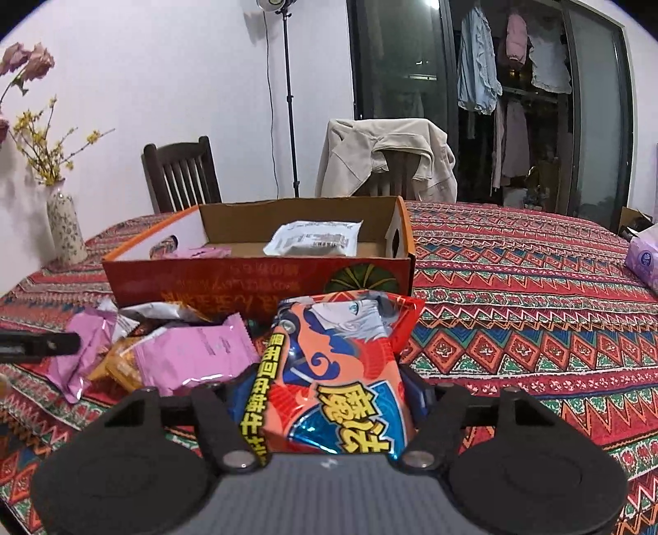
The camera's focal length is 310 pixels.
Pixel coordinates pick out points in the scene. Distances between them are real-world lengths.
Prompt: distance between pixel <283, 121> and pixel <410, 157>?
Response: It's about 97.3 centimeters.

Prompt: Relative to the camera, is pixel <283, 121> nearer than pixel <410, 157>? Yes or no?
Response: no

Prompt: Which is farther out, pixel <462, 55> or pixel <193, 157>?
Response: Pixel <462, 55>, I'd say.

